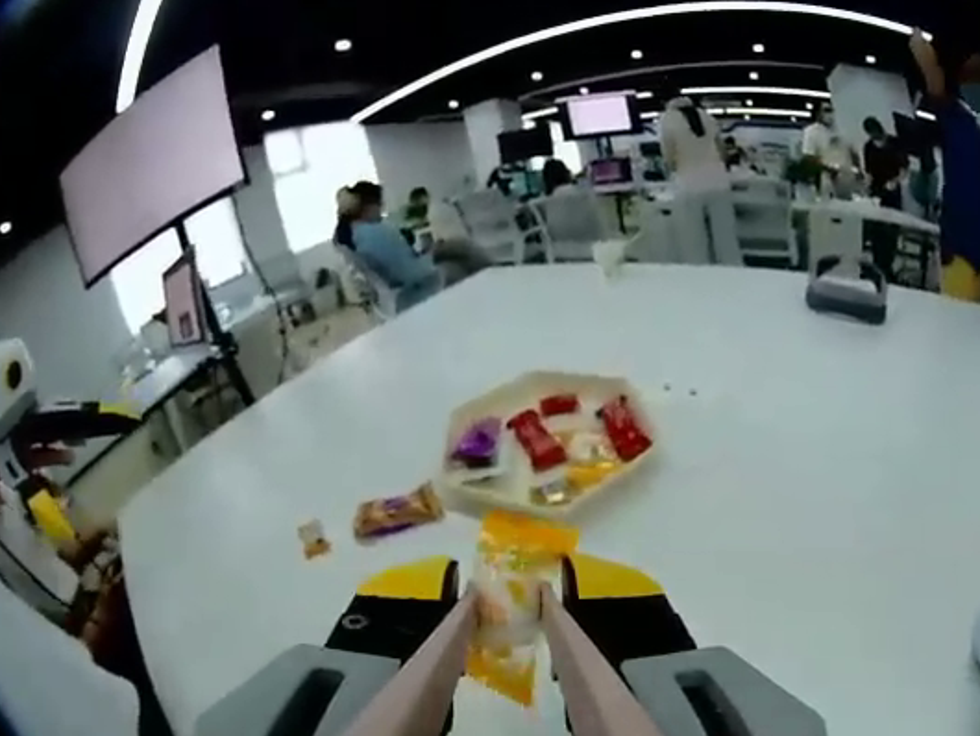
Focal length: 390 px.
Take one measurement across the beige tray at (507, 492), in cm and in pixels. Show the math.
True size: about 18.8 cm
Edges: (448, 435), (653, 454)
Size in pixels = sqrt((653 - 448)^2 + (454 - 435)^2) = 206 px
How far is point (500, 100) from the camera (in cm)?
500.9
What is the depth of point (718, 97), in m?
4.151
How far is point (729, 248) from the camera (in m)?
1.890
